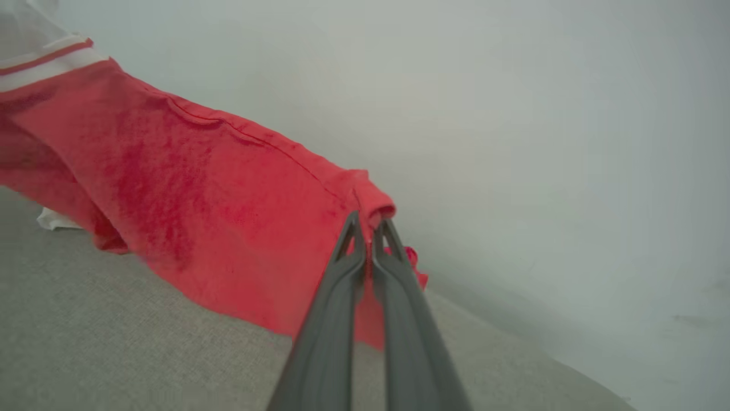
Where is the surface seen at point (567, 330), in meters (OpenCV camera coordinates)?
(0.345, 0.218, 0.458)

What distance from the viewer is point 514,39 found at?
10.41 inches

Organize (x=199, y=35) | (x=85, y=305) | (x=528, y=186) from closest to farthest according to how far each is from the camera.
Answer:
(x=85, y=305)
(x=528, y=186)
(x=199, y=35)

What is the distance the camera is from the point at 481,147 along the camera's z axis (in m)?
0.343

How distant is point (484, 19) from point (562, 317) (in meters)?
0.466

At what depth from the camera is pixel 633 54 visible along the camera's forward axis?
0.232 metres

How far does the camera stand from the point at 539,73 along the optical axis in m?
0.272

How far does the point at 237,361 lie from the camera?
0.212m

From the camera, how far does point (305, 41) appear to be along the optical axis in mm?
358

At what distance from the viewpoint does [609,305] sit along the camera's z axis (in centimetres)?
39.9

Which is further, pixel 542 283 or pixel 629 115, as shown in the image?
pixel 542 283

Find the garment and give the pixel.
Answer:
(199, 188)

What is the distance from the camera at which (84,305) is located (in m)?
0.209

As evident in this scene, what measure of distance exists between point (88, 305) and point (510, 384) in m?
0.373

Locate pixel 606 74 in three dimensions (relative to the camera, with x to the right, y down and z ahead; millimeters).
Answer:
(225, -117, 249)

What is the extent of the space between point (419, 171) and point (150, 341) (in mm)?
345

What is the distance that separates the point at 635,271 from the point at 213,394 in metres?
0.492

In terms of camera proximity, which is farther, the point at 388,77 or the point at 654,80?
the point at 388,77
